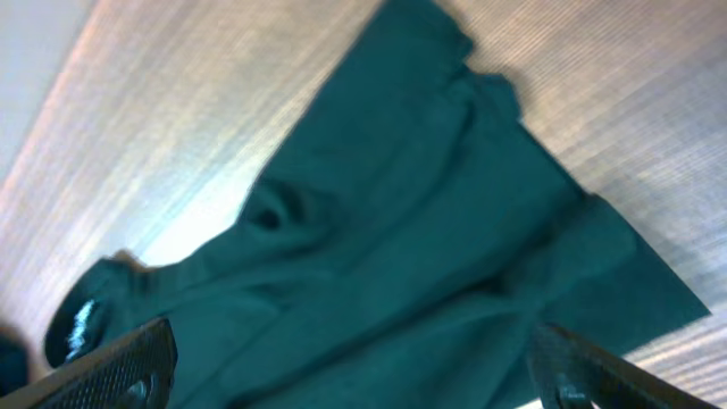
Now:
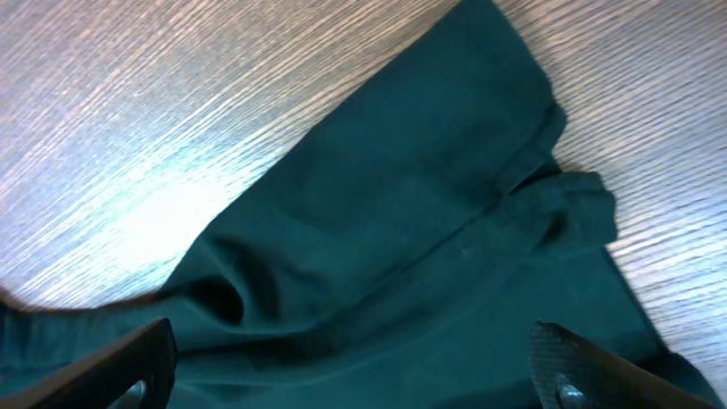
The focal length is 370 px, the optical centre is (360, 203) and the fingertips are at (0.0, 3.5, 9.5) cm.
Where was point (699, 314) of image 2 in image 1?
[608, 165]
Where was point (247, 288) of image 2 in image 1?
[283, 209]
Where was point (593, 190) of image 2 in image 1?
[492, 80]
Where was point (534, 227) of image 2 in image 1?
[455, 114]
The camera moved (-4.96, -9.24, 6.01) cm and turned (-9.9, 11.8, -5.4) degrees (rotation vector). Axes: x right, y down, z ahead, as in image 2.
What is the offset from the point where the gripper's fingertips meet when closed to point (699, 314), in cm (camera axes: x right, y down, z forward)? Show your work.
Match in image 1: (608, 165)
Lens distortion: small
With the camera's turn undone = (608, 165) rotated by (9.9, -11.8, 5.4) degrees = (519, 125)
Disparity in y = 125 - 314 = -189 px
Pixels from centre = 125 - 203 = -78 px
Depth = (focal length * move down - pixels from centre * move ahead) / disparity = (370 * (-9.24) - (-78) * 6.01) / (-189) = (-3418.8 - (-468.78)) / (-189) = -2950.02 / (-189) = 15.6 cm
Right of the camera ~ 14.5 cm
Down from the camera ~ 4.7 cm
Offset = (right, down, depth) - fingertips = (14.5, 4.7, 15.6) - (0.0, 3.5, 9.5) = (14.5, 1.2, 6.1) cm
Between the fingers? no
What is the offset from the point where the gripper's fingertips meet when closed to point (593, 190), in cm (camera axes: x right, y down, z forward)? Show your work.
Match in image 1: (492, 80)
Lens distortion: small
With the camera's turn undone = (492, 80) rotated by (9.9, -11.8, 5.4) degrees = (431, 23)
Disparity in y = 23 - 190 = -167 px
Pixels from centre = 23 - 203 = -180 px
Depth = (focal length * move down - pixels from centre * move ahead) / disparity = (370 * (-9.24) - (-180) * 6.01) / (-167) = (-3418.8 - (-1081.8)) / (-167) = -2337 / (-167) = 14.0 cm
Right of the camera = (x - centre x) * depth / focal length = (593 - 360) * 14.0 / 370 = 8.8 cm
Down from the camera = (y - centre y) * depth / focal length = (190 - 203) * 14.0 / 370 = -0.5 cm
Offset = (right, down, depth) - fingertips = (8.8, -0.5, 14.0) - (0.0, 3.5, 9.5) = (8.8, -4.0, 4.5) cm
Between the fingers? no
